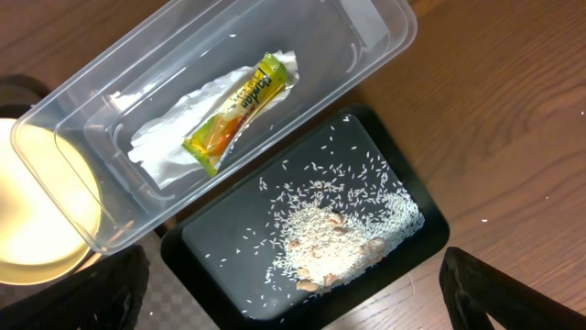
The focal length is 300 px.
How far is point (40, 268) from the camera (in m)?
0.351
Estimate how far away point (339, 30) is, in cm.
32.3
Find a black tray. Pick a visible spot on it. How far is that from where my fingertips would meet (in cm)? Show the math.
Where the fingertips would meet: at (289, 273), depth ~ 9.5 cm
Black tray: at (224, 285), depth ~ 36.0 cm
Ahead = object depth - fingertip depth = 36.0 - 9.5 = 26.5 cm
Right of the fingertips ~ -8.0 cm
Down from the fingertips ~ 11.3 cm
Distance = sqrt(ahead**2 + right**2 + down**2) = sqrt(26.5**2 + (-8.0)**2 + 11.3**2) = 29.9 cm
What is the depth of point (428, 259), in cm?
36.1
